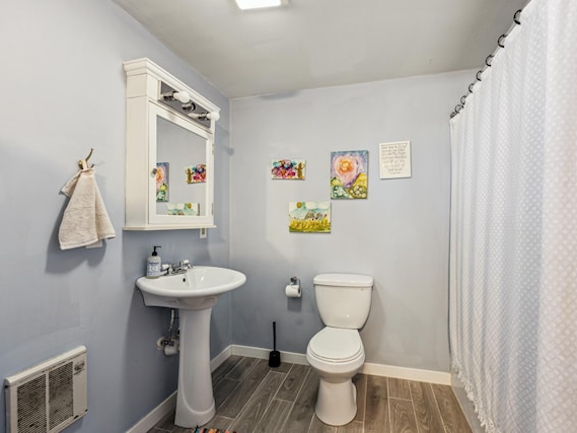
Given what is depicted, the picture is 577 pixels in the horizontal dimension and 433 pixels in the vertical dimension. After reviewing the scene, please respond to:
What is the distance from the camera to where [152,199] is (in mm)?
1496

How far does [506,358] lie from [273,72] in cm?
220

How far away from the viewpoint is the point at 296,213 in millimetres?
2294

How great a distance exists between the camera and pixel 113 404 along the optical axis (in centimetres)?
142

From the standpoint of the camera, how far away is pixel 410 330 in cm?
203

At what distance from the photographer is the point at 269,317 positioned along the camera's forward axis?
2.39 metres

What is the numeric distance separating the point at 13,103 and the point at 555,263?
1.92m

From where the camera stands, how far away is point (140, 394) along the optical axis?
158cm

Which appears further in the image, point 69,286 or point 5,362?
point 69,286

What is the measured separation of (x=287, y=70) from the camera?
6.60 feet

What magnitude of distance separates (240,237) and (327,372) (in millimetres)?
1345

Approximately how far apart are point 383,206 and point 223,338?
179 centimetres

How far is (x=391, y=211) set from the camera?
2067mm

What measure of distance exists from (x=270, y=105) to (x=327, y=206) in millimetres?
1033

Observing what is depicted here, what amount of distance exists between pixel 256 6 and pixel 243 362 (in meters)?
2.57

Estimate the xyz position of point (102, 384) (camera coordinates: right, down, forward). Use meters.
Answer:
(-0.92, 0.84, 1.37)

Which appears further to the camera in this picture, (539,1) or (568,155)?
(539,1)

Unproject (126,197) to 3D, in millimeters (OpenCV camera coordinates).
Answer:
(-882, -105, 1505)

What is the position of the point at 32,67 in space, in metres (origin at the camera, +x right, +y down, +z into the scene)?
(-1.01, -0.59, 1.11)

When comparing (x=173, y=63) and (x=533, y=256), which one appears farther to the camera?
(x=173, y=63)

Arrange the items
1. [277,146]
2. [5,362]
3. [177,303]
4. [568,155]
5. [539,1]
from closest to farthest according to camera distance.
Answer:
[568,155] < [539,1] < [5,362] < [177,303] < [277,146]

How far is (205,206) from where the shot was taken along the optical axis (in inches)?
77.7

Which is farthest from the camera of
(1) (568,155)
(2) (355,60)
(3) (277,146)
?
(3) (277,146)
